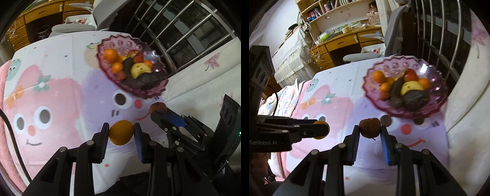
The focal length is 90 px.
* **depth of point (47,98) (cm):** 21.7
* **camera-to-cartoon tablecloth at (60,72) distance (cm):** 25.0
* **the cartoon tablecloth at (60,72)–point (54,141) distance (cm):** 21.7
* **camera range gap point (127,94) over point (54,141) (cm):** 11.9
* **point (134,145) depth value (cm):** 27.6
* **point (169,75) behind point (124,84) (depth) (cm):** 15.8
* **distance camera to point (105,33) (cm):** 36.6
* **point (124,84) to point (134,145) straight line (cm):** 19.3
